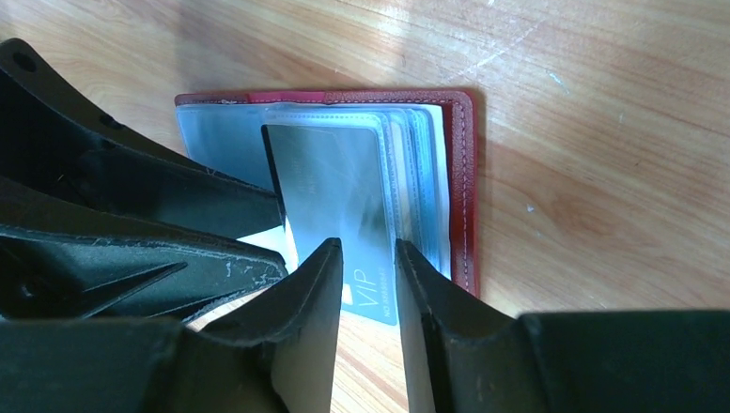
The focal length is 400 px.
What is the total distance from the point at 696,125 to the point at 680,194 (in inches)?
0.71

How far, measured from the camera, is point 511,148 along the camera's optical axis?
0.122m

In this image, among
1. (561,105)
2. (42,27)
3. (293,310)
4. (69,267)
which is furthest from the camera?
(42,27)

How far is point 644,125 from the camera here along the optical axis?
0.328 ft

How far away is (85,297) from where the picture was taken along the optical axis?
14.0 cm

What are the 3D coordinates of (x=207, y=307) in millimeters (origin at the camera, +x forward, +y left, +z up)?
(155, 60, -39)

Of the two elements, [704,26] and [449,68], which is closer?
[704,26]

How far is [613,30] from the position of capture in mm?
96

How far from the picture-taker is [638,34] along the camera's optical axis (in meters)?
0.093

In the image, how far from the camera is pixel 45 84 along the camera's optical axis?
0.483ft

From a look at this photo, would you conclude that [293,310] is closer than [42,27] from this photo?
Yes

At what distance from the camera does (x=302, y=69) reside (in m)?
0.158

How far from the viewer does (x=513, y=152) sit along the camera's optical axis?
0.402ft

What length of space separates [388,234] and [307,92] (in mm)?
65

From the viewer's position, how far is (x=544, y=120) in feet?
0.373

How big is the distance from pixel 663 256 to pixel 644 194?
0.75 inches

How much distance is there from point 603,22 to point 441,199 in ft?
0.218

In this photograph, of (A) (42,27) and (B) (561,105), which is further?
(A) (42,27)

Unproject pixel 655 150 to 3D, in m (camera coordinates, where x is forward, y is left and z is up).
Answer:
(0.101, -0.074, 0.014)

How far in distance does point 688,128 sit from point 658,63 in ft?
0.057

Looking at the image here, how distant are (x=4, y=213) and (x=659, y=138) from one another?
0.576ft

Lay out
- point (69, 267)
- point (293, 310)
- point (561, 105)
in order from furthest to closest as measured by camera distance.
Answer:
point (69, 267) → point (561, 105) → point (293, 310)

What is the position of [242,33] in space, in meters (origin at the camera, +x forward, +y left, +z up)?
(0.169, 0.052, 0.073)
